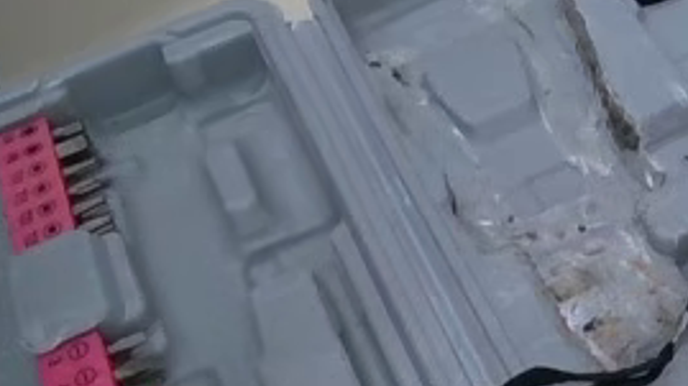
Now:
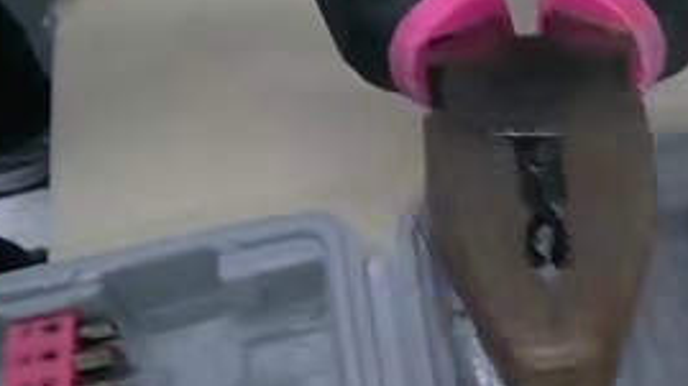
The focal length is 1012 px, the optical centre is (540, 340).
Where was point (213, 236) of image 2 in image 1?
[155, 33]
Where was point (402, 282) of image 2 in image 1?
[320, 41]
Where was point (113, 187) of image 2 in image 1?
[50, 50]
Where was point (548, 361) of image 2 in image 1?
moved
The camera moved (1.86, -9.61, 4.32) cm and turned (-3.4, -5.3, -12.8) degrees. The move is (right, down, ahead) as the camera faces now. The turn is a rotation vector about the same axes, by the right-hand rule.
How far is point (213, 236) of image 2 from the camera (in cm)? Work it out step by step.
In image 1: (155, 33)
Lens distortion: small
With the camera's turn undone = (155, 33) rotated by (3.4, 5.3, 12.8) degrees = (334, -92)
Parallax in y = -92 - 236 = -328 px
Pixels from centre = -92 - 340 = -432 px
Depth = (focal length * move down - pixels from centre * move ahead) / parallax = (1012 * (-9.61) - (-432) * 4.32) / (-328) = (-9725.32 - (-1866.24)) / (-328) = -7859.08 / (-328) = 24.0 cm
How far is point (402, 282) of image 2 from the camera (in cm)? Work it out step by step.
In image 1: (320, 41)
Lens distortion: small
With the camera's turn undone = (320, 41) rotated by (3.4, 5.3, 12.8) degrees = (491, -52)
Parallax in y = -52 - 282 = -334 px
Pixels from centre = -52 - 340 = -392 px
Depth = (focal length * move down - pixels from centre * move ahead) / parallax = (1012 * (-9.61) - (-392) * 4.32) / (-334) = (-9725.32 - (-1693.44)) / (-334) = -8031.88 / (-334) = 24.0 cm
